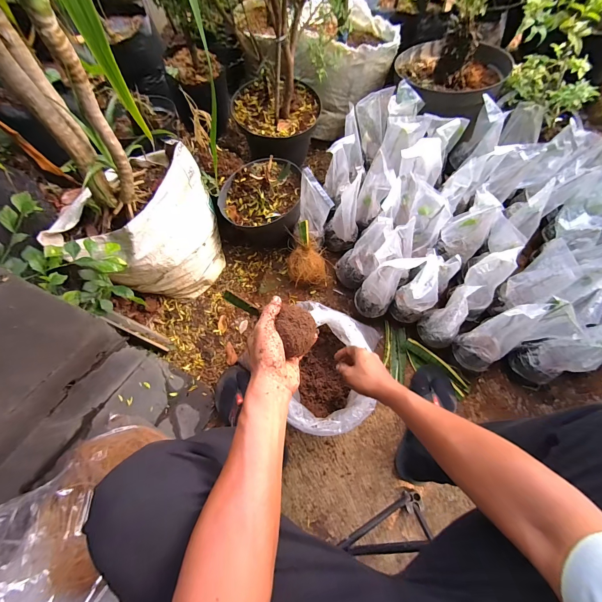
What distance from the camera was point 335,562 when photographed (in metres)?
0.331

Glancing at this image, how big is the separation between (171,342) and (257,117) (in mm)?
724

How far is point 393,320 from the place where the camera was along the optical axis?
782 mm

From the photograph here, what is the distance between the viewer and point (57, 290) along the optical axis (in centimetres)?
56.4

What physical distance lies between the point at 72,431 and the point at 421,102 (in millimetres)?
1177

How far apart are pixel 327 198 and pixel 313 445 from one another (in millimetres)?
569

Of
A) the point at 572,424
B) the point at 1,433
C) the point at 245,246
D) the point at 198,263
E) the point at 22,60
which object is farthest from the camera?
the point at 245,246

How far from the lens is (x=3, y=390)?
1.694 feet

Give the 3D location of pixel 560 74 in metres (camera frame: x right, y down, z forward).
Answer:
(0.730, -0.638, 0.822)

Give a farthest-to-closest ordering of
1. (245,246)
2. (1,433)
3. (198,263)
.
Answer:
(245,246) > (198,263) > (1,433)

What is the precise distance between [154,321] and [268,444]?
0.621m

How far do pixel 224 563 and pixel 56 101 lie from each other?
0.764 meters

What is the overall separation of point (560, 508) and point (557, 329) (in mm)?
494

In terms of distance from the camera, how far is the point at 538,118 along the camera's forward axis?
2.573 feet

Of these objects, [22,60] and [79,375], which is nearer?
[22,60]

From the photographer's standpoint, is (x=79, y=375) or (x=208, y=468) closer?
(x=208, y=468)

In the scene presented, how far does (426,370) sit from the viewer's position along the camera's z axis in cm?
72.2

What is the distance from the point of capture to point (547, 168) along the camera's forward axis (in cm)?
77.8

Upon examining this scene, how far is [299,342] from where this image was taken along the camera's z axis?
15.10 inches

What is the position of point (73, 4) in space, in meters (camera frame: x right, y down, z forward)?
(-0.158, -0.206, 0.203)

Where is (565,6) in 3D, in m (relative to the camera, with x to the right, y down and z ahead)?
(0.668, -0.745, 0.740)

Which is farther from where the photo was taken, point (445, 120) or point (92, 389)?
point (445, 120)

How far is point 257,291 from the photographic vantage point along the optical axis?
2.718 ft
